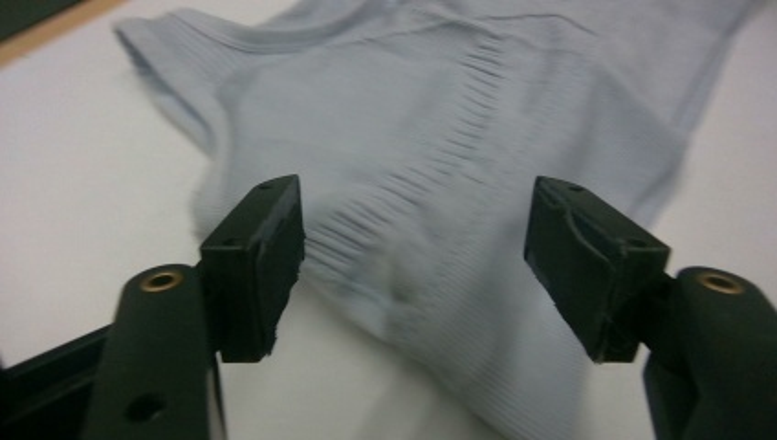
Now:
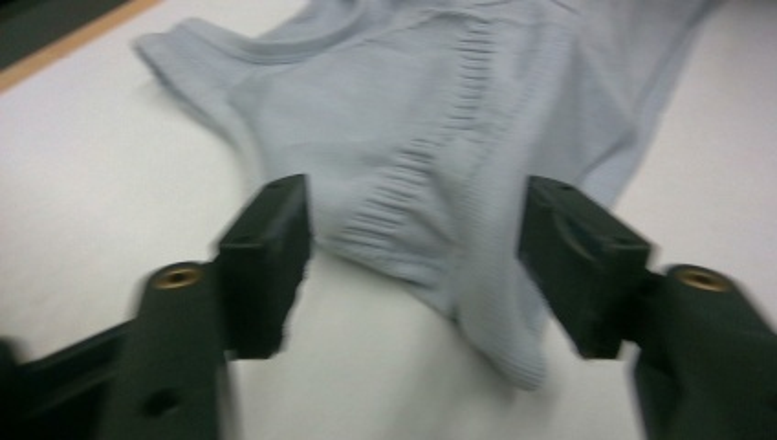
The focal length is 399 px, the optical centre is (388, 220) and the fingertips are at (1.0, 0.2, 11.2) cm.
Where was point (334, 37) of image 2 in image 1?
[332, 28]
